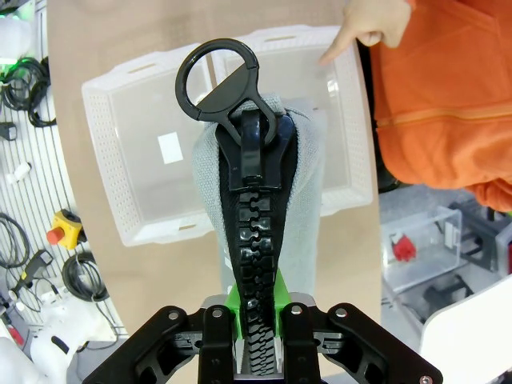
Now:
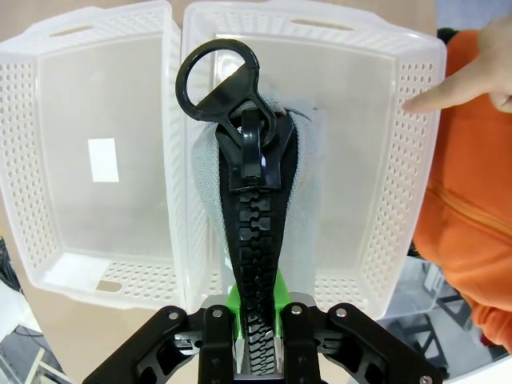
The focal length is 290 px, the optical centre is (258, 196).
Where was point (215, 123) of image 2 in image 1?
on the gripper
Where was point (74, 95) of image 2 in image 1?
[143, 111]
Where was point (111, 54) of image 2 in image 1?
[164, 81]
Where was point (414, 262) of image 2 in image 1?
[430, 226]
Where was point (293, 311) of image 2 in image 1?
on the gripper
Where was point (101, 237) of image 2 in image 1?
[173, 203]
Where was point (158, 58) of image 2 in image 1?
[195, 79]
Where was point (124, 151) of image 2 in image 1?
[184, 138]
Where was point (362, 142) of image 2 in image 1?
[324, 98]
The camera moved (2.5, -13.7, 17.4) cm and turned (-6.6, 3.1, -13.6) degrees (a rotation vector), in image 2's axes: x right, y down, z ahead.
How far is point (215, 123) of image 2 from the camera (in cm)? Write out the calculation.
In image 1: it moves with the camera, so can't triangulate
Depth ≈ 11.5 cm
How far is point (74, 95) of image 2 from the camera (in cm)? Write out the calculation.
In image 1: (143, 111)
Lens distortion: too large to triangulate
Depth ≈ 26.6 cm
